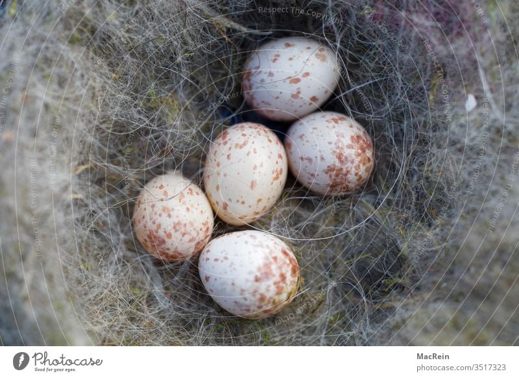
Along the camera's viewing axis, the speckled egg at <244, 173> is 8.2 cm out.
From the image, the width of the speckled egg at <244, 173> is estimated at 1.3 cm.
